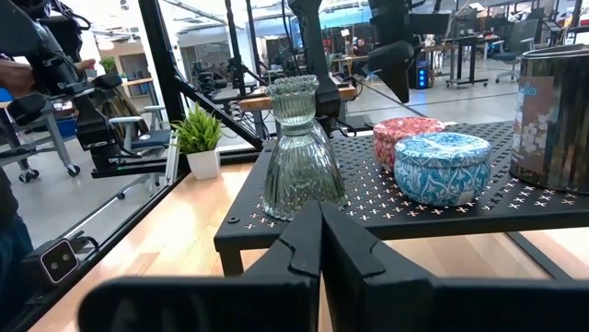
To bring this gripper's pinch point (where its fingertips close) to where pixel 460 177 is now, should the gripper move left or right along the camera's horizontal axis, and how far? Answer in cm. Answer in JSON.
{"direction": "right", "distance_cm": 9.7}

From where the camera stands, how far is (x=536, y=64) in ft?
0.62

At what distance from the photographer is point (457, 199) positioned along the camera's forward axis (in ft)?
0.64

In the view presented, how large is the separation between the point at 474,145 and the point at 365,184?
0.08 metres

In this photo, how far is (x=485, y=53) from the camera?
11.770 feet

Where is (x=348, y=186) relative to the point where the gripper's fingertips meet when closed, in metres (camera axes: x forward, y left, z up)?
(0.140, -0.035, 0.002)

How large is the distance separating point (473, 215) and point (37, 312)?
45.1 centimetres

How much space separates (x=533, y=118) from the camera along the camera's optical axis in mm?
200

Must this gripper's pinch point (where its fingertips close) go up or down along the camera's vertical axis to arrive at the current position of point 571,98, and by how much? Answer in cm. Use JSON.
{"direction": "up", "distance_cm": 6.0}

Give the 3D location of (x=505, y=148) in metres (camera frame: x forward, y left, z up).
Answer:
(0.275, -0.197, 0.018)

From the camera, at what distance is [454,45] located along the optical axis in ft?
11.77

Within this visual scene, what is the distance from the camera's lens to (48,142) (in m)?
3.67

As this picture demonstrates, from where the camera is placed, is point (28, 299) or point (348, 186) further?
point (28, 299)

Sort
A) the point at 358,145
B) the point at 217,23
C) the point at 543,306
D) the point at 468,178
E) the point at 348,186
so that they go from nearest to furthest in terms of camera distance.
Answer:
the point at 543,306 < the point at 468,178 < the point at 348,186 < the point at 358,145 < the point at 217,23

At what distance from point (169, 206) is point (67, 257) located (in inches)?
7.73

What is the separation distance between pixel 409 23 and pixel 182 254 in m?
0.49

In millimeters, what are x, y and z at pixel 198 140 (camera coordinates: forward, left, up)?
(650, 207, 57)

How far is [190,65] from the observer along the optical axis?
351.8 cm

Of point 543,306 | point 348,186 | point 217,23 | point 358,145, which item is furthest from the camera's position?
point 217,23

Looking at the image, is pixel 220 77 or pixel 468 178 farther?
pixel 220 77

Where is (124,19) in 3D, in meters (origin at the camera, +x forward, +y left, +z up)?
(3.532, 2.014, 1.753)

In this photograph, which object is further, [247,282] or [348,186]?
[348,186]

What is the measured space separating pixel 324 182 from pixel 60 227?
2.60 m

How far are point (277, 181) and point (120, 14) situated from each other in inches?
169.06

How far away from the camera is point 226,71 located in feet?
11.40

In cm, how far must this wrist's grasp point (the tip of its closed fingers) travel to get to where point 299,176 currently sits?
10.1

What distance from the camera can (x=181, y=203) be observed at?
578mm
